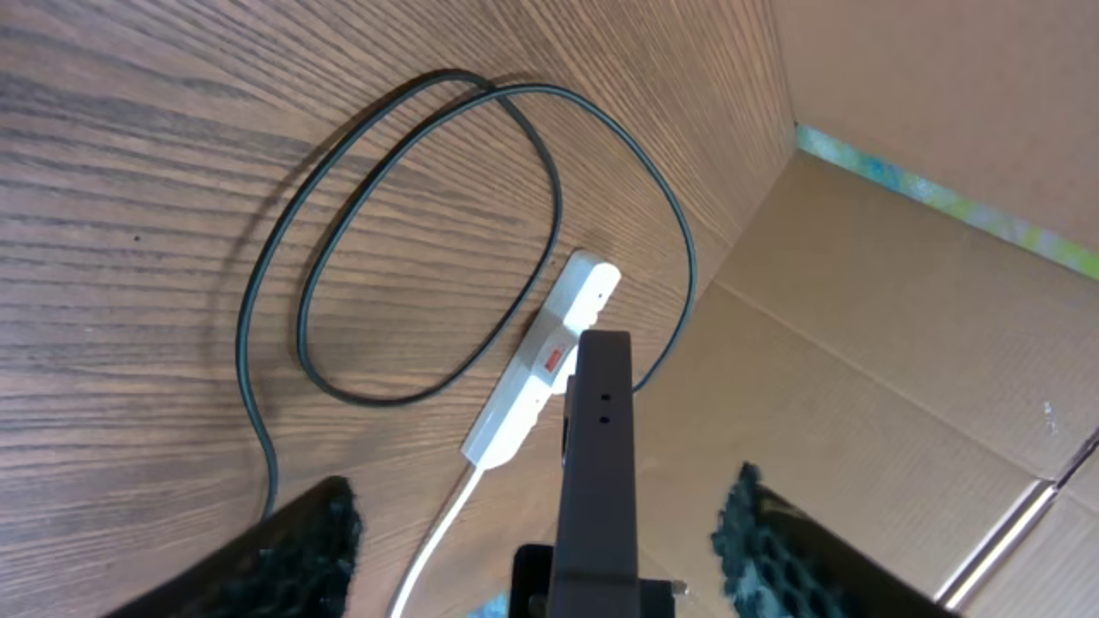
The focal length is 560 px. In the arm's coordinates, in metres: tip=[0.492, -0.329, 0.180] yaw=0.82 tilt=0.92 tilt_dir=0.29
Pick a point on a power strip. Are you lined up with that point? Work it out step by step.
Power strip: at (540, 369)
Where the gripper would land if lowered vertically: (114, 119)
Error right in the picture: about 0.151 m
Error up in the picture: about -0.265 m
Picture right, in the arm's axes = (cos(yaw), sin(yaw)) = (cos(0.82), sin(0.82)) = (0.682, 0.731)
Picture up, in the arm's axes = (-sin(yaw), cos(yaw)) = (-0.731, 0.682)
Move = error right * picture right + error up * picture up = 0.151 * (0.682, 0.731) + (-0.265) * (-0.731, 0.682) = (0.297, -0.070) m
New position = tip + move = (0.492, -0.329) + (0.297, -0.070) = (0.789, -0.399) m
Distance to move = sqrt(0.297^2 + (-0.070)^2) = 0.305 m
Lined up (within 0.02 m)? 0.305 >= 0.02, so no
